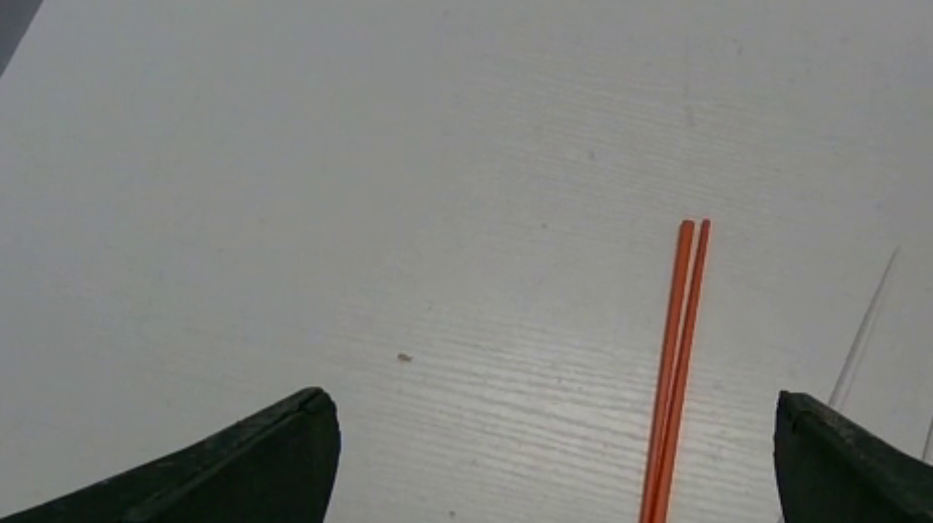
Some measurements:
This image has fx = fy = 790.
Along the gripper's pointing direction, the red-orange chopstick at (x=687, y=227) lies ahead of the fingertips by 22.8 cm.
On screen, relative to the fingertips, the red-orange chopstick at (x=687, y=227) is higher.
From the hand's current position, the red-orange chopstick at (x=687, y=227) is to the right.
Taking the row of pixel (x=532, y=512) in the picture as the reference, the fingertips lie above it.
